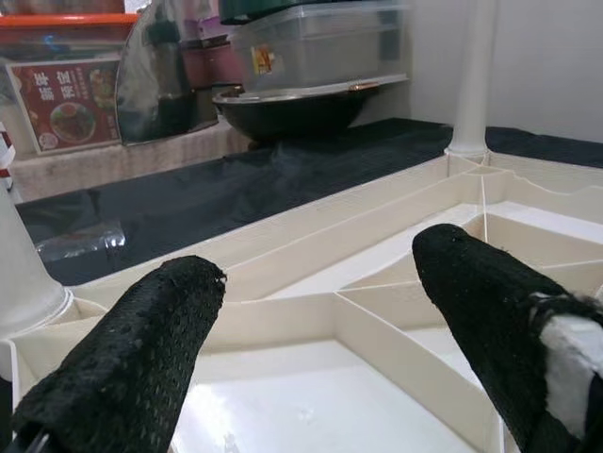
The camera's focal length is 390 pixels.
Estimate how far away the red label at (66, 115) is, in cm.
84.2
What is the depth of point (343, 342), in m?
0.24
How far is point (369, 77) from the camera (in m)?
0.79
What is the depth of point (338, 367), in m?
0.23
